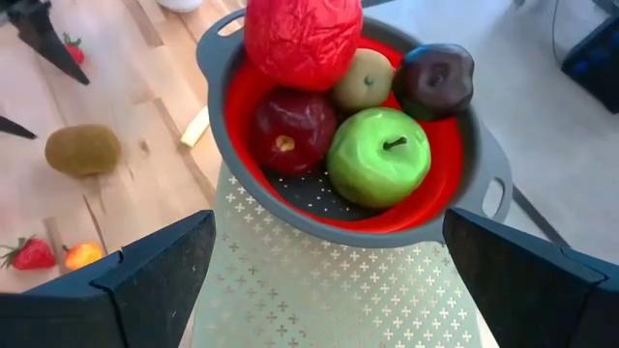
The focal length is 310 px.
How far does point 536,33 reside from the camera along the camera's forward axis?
2274 mm

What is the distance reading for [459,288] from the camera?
259mm

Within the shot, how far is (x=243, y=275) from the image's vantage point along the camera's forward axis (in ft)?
0.760

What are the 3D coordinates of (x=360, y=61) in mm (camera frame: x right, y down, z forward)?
(39, -82, 232)

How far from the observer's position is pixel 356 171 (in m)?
0.219

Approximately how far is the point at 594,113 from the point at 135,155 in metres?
2.609

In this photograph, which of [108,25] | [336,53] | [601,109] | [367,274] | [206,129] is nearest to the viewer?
[336,53]

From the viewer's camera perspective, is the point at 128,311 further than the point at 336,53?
No

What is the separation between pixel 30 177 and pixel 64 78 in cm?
15.3

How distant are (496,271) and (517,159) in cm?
194.8

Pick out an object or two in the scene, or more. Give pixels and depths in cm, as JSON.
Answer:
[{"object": "green apple", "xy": [378, 158], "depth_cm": 22.0}, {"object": "dark red apple", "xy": [293, 130], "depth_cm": 21.7}, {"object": "red colander", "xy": [464, 154], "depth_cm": 23.6}, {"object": "pale perforated stand", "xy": [319, 289], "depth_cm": 23.8}, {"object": "dark plum", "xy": [439, 79], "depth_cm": 21.5}, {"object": "big crinkly red fruit", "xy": [302, 39], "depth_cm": 18.3}]

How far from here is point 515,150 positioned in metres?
1.728

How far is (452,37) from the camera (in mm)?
2090

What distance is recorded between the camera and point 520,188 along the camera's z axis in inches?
63.35

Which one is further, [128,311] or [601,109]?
[601,109]

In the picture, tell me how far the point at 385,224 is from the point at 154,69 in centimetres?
42.4

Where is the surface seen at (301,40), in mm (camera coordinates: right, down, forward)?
(-4, -77, 184)

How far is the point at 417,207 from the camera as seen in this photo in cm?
22.5
